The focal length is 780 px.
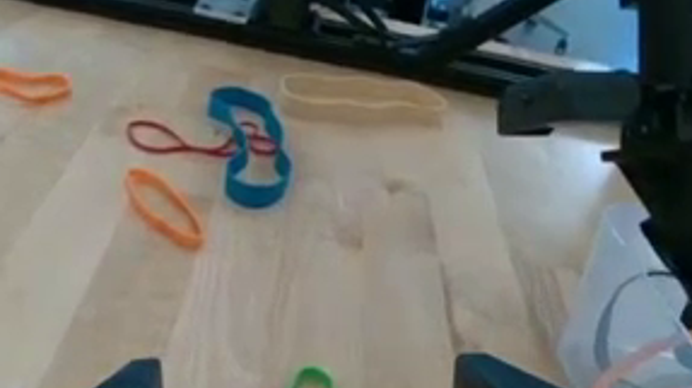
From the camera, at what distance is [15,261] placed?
370 mm

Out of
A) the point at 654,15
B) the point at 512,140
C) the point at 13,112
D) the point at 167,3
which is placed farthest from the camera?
the point at 167,3

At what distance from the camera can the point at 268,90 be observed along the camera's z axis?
0.636 meters

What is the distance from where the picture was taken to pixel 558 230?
0.543 m

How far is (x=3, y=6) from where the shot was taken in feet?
2.181

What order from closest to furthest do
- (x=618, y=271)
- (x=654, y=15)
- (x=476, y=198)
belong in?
(x=654, y=15) → (x=618, y=271) → (x=476, y=198)

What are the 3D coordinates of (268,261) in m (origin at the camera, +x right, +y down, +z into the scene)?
(-0.043, 0.037, 0.427)

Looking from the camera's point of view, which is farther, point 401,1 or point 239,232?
point 401,1

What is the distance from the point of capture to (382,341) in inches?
15.45

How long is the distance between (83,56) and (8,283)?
298 millimetres

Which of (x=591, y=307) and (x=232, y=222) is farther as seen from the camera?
(x=232, y=222)

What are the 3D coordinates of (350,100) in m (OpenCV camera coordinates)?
(0.001, -0.077, 0.658)

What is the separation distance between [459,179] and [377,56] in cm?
19.8

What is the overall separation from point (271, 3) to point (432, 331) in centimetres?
41.3

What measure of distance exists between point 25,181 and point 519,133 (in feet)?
0.899

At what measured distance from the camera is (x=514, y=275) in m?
0.479

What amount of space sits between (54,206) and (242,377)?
16.0cm

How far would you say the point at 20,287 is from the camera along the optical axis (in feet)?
1.165

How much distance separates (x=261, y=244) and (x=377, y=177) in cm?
13.3

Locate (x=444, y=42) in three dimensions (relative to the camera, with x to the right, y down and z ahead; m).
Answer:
(0.086, -0.137, 0.742)

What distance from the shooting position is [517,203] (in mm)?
564

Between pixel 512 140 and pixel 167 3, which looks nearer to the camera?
pixel 512 140

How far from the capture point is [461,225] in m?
0.517
